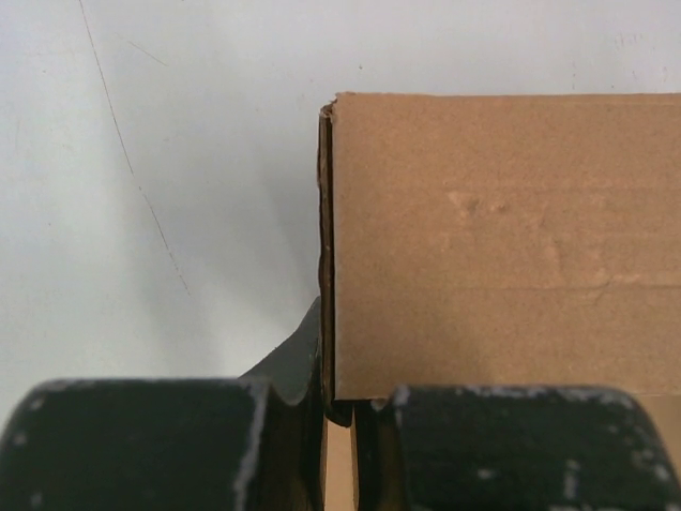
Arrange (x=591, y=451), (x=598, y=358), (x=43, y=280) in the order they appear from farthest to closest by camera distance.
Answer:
(x=43, y=280), (x=598, y=358), (x=591, y=451)

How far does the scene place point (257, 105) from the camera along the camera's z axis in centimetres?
25.3

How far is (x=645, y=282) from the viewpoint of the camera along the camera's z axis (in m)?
0.07

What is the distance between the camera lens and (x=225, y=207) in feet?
0.80

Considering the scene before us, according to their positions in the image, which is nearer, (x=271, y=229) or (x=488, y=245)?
(x=488, y=245)

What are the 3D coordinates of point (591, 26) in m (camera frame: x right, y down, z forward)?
(0.202, -0.184, 0.327)

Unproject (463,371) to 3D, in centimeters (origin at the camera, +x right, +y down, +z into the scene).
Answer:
(1.9, 1.8, 6.4)

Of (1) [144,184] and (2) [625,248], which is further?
(1) [144,184]

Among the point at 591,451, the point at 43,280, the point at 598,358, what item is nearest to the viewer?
the point at 591,451

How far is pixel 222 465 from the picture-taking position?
0.03 m

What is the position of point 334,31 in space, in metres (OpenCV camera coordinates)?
(-0.004, -0.147, 0.271)

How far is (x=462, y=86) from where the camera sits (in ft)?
0.95

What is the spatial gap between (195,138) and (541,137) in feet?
0.70

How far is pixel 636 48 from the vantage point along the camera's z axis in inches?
13.26

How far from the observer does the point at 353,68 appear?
272 millimetres

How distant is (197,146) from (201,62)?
0.05 m

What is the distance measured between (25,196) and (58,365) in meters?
0.09

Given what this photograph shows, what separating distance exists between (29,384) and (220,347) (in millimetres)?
95

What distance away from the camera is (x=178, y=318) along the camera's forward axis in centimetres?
22.8

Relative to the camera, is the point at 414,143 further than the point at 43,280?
No

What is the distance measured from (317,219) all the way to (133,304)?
0.11 metres

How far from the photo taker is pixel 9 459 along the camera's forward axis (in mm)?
31

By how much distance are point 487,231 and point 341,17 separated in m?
0.26
